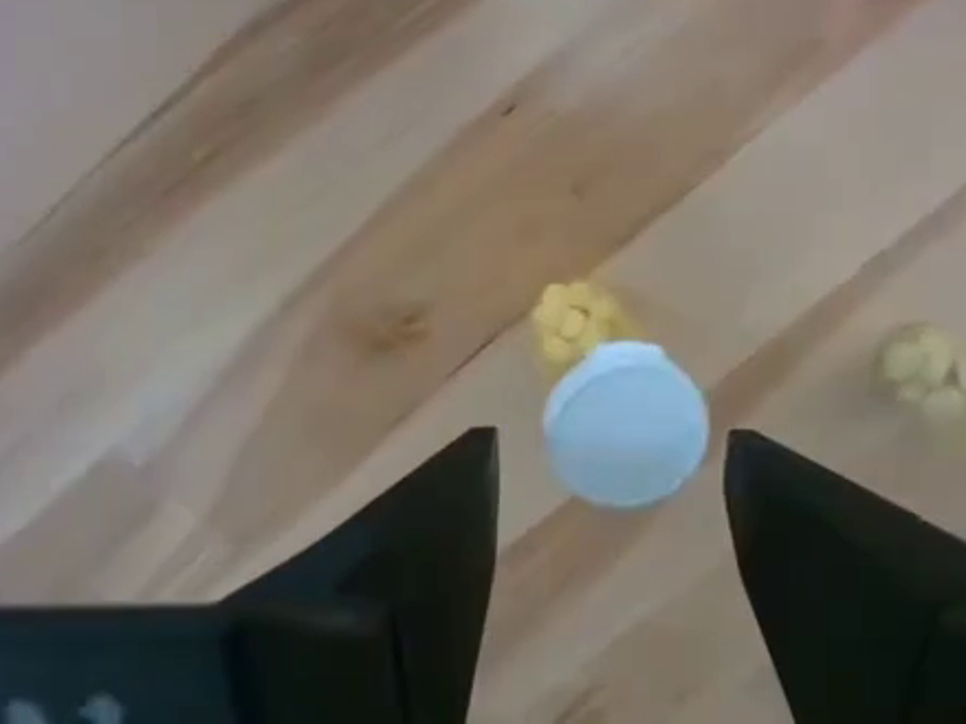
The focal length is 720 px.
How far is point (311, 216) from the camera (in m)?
0.154
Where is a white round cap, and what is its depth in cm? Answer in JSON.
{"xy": [626, 425], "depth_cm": 11.2}
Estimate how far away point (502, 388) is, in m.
0.174
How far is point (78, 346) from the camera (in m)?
0.158
